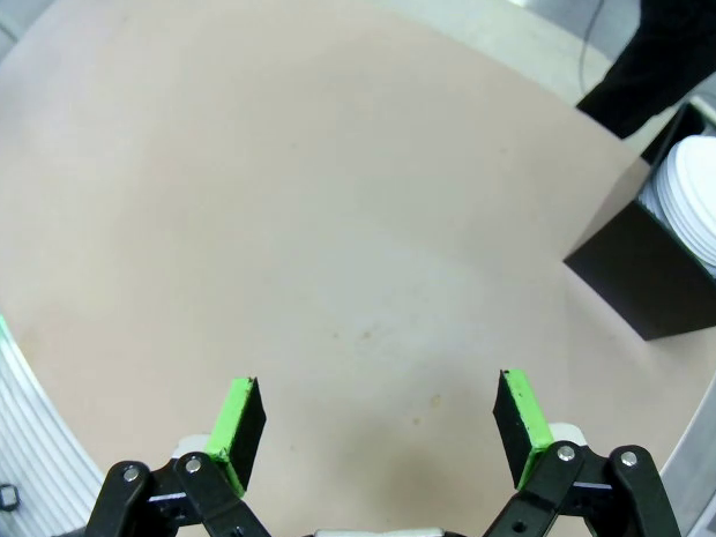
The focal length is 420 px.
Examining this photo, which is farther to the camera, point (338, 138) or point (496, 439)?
point (338, 138)

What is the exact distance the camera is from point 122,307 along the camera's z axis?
0.383 meters

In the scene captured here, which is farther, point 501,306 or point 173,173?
point 173,173

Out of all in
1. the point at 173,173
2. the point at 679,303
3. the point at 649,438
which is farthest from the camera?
the point at 173,173

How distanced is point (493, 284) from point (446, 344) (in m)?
0.064

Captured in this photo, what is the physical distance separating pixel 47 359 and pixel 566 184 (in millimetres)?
582

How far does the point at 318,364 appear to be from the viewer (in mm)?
345

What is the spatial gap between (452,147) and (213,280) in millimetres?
254

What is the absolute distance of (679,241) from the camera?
0.631ft

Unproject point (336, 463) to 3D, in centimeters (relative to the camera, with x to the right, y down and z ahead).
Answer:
(-1.8, 16.2, 32.3)

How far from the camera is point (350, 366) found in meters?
0.341

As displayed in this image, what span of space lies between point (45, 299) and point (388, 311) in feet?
1.317

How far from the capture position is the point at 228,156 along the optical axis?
0.405 metres

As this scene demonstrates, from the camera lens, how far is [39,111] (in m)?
0.486

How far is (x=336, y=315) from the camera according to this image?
352 millimetres

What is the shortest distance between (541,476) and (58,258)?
521 mm

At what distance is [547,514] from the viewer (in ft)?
0.239

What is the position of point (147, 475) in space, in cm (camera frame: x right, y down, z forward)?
(-5.2, 5.1, 8.6)

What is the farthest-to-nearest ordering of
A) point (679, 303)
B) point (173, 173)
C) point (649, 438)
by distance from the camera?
1. point (173, 173)
2. point (649, 438)
3. point (679, 303)

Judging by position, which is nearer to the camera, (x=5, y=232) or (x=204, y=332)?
(x=204, y=332)

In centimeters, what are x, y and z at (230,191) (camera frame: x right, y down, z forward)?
(-12.4, -7.6, 39.4)

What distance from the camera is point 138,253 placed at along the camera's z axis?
39.5 cm

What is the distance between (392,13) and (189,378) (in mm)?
447
